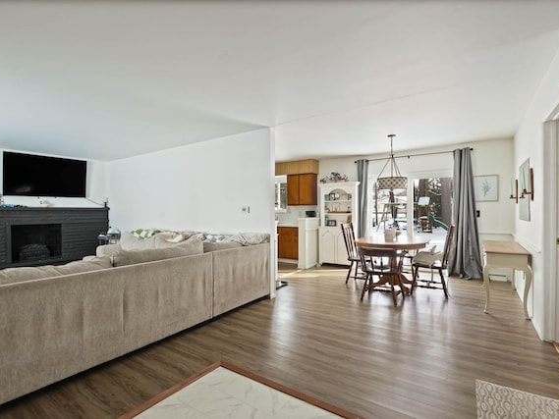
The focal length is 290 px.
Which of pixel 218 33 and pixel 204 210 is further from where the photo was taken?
pixel 204 210

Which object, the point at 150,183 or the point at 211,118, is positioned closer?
the point at 211,118

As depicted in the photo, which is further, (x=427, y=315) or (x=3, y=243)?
(x=3, y=243)

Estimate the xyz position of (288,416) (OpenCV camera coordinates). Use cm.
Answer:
(5, 118, 166)

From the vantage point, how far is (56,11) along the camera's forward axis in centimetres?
168

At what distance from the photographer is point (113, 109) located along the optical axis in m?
3.45

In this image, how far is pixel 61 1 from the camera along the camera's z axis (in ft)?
5.21

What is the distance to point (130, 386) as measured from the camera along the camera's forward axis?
2003 mm

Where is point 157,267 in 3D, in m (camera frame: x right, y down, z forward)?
(-1.12, 0.53, 2.64)

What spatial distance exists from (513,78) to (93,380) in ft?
14.6

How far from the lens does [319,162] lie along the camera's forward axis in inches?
285

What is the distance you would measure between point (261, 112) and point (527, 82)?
8.95ft

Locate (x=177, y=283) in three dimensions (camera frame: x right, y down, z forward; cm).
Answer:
(-100, 72, 281)

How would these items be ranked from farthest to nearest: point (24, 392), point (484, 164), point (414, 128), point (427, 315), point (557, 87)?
point (484, 164) > point (414, 128) > point (427, 315) > point (557, 87) > point (24, 392)

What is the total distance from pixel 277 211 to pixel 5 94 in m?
5.61

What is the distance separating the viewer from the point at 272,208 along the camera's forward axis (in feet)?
14.0

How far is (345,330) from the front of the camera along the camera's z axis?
119 inches

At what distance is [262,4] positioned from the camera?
1674mm

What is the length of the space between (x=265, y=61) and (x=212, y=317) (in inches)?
105

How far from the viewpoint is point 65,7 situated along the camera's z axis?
5.38 feet

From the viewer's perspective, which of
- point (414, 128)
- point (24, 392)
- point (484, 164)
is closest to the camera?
point (24, 392)

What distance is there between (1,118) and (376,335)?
5203mm

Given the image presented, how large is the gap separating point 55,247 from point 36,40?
220 inches
